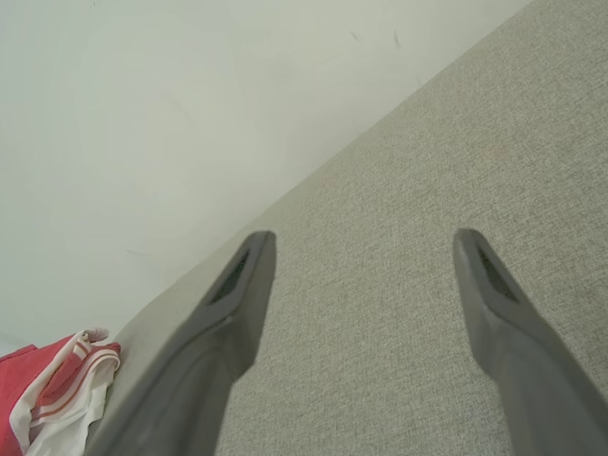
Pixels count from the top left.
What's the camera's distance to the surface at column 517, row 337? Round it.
Estimated at 7 cm.
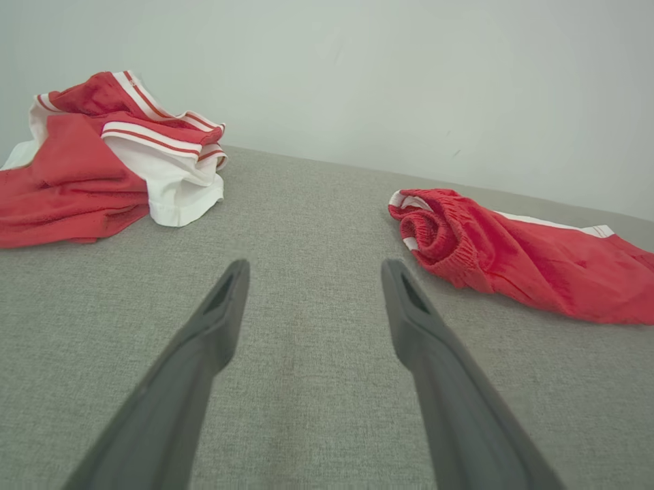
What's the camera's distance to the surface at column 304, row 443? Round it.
Estimated at 18 cm.
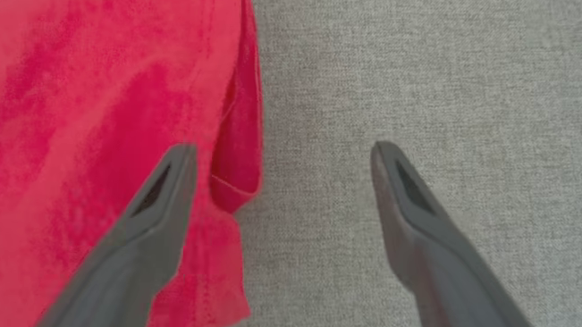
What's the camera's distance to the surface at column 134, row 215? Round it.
Estimated at 8 cm.
